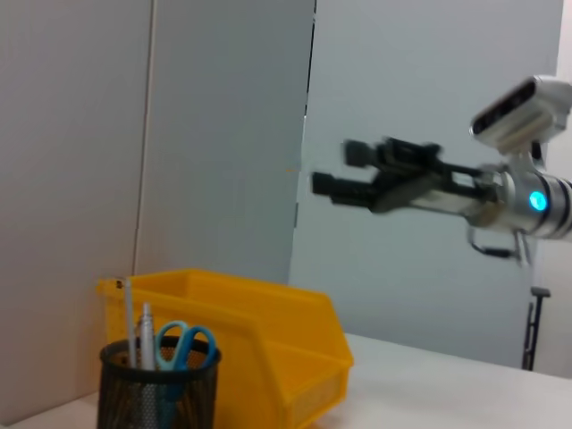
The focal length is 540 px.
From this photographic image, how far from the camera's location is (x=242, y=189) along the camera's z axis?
78.8 centimetres

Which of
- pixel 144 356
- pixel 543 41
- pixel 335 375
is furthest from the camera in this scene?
pixel 543 41

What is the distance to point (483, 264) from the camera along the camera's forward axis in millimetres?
894

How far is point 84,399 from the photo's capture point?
547mm

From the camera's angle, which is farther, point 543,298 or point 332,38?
point 543,298

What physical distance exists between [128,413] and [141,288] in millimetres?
232

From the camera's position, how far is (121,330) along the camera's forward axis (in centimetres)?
51.8

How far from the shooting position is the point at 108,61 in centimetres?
53.7

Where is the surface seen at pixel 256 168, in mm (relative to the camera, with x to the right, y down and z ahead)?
(-34, -72, 819)

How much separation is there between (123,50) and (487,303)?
2.223ft

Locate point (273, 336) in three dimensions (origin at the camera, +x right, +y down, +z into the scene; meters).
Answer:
(-0.006, 0.127, 0.576)

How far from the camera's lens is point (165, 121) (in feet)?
2.034

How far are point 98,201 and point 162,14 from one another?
0.711 ft

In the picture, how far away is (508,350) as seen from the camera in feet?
2.925

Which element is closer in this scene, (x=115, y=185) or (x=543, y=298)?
(x=115, y=185)

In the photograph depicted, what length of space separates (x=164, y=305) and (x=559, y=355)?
236.5 centimetres

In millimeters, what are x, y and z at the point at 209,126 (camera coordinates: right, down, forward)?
(-90, -115, 696)

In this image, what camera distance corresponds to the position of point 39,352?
50.3 cm

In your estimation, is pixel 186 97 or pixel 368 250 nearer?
pixel 186 97

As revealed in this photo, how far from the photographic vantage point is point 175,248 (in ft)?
2.171

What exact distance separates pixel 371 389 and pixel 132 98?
1.394ft

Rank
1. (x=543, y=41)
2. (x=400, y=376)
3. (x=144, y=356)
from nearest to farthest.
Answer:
(x=144, y=356), (x=400, y=376), (x=543, y=41)

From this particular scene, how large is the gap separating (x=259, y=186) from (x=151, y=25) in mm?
314
